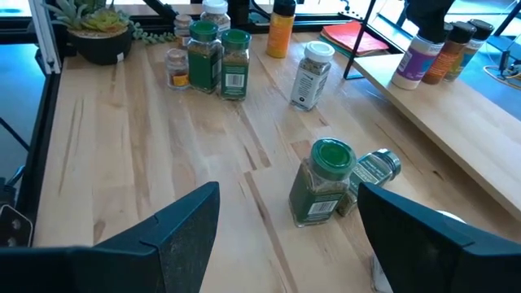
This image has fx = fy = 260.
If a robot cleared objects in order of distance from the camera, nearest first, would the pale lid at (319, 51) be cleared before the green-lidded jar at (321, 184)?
no
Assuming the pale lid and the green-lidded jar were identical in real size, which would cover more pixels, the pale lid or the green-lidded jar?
the green-lidded jar
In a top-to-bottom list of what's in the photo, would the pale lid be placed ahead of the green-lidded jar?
yes
